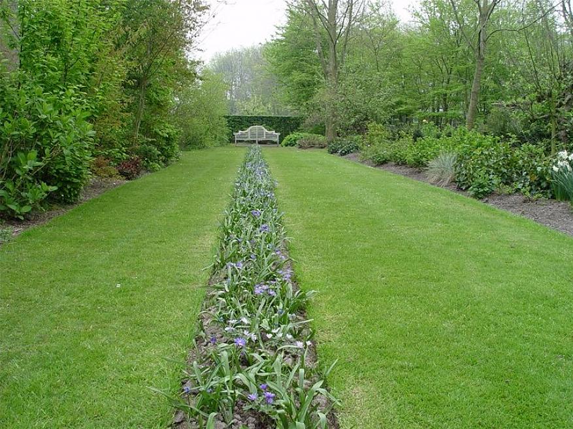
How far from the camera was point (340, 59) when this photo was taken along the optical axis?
2288 centimetres

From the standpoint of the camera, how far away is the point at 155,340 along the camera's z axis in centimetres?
255

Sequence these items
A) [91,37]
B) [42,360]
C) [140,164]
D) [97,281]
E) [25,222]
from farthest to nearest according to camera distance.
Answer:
[140,164], [91,37], [25,222], [97,281], [42,360]

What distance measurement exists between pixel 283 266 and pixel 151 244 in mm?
1526

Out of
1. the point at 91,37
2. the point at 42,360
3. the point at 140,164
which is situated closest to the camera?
the point at 42,360

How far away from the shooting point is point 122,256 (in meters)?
4.03

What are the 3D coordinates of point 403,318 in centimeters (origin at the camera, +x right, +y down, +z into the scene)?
(75, 66, 286)

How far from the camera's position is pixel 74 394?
2043 mm

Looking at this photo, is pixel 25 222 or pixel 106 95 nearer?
pixel 25 222

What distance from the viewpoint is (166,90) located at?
37.3 feet

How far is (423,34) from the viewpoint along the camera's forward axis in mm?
21281

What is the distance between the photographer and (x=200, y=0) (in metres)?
10.7

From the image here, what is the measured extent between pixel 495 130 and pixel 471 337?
1114cm

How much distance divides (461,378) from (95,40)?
643 cm

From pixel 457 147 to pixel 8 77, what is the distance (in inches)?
296

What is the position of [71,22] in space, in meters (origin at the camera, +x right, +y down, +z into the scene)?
(-2.77, -2.48, 5.78)

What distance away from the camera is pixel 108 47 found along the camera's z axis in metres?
6.97

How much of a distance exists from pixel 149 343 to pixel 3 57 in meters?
5.32

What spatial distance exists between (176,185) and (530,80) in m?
6.64

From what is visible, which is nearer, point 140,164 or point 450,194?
point 450,194

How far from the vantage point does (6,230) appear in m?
4.64

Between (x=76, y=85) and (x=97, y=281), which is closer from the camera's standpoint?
(x=97, y=281)

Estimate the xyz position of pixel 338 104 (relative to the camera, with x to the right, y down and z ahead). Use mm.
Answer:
(2081, -4371, 17844)
